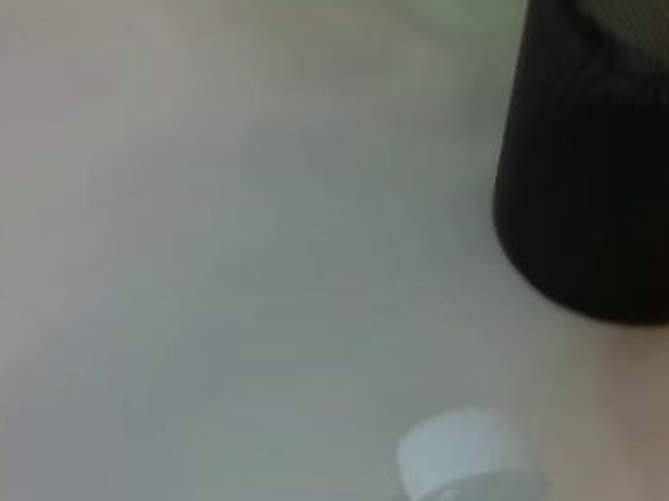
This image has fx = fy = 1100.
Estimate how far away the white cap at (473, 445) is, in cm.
26.6
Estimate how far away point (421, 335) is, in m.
0.311
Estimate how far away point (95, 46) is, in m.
0.359
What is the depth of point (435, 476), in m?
0.256
